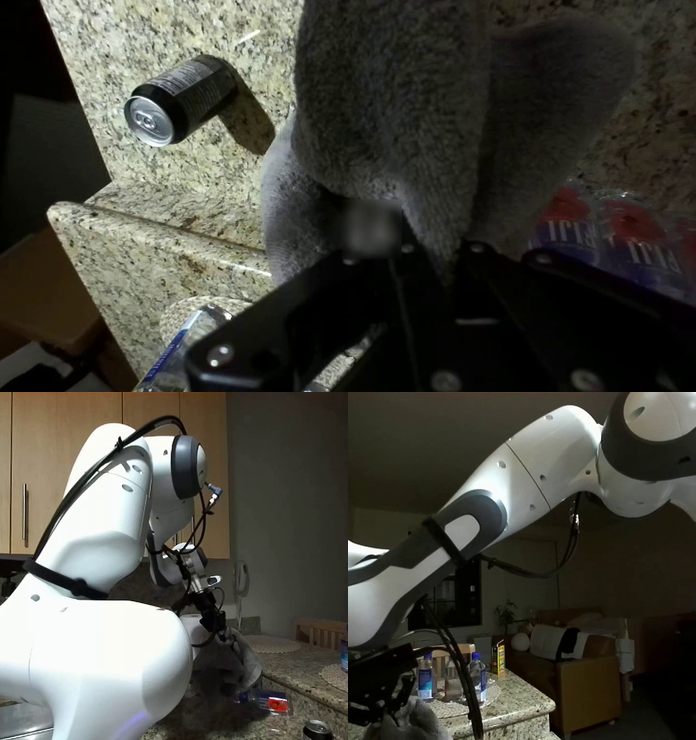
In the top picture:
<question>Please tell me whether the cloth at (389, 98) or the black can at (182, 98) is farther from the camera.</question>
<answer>black can</answer>
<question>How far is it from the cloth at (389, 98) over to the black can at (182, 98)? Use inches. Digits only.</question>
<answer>12.3</answer>
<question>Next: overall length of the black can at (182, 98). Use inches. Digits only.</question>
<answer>5.1</answer>
